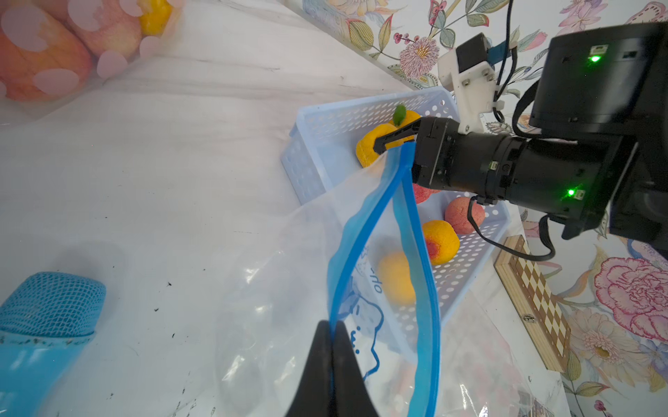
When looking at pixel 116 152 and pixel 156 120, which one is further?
pixel 156 120

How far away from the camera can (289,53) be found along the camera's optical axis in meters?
0.348

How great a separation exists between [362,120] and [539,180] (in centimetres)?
20.5

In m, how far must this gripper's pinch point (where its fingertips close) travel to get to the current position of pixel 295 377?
0.179

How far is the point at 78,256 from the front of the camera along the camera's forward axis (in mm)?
176

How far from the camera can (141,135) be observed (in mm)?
219

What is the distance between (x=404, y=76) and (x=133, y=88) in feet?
1.665

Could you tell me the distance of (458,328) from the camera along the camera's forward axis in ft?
1.247

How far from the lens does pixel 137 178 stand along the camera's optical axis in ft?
0.685

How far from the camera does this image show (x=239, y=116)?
10.91 inches

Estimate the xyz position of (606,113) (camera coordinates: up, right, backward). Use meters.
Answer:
(0.052, 0.170, -0.144)

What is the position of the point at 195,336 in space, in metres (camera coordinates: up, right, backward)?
(-0.107, -0.116, -0.201)

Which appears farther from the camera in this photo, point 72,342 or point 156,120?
point 156,120

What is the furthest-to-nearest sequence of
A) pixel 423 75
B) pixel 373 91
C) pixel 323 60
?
1. pixel 423 75
2. pixel 373 91
3. pixel 323 60

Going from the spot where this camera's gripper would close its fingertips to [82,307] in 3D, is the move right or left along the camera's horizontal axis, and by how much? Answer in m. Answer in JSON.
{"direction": "left", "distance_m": 0.155}

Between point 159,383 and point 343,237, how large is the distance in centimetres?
20.5

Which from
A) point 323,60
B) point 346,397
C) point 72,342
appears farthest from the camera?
point 323,60

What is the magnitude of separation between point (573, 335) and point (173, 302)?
0.839 metres

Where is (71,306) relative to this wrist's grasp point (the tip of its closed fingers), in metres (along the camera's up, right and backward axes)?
(-0.008, -0.158, -0.047)

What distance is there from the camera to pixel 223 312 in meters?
0.216

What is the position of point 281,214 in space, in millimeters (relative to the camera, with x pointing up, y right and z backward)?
(-12, -57, -272)

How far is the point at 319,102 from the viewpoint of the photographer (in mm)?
353

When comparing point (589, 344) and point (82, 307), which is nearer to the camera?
point (82, 307)

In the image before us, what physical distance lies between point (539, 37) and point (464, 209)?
1.267ft

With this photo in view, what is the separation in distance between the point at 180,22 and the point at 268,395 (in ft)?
1.259

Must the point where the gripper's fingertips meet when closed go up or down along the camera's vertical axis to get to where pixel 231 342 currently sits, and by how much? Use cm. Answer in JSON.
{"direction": "down", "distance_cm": 6.8}

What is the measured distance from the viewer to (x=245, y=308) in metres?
0.226
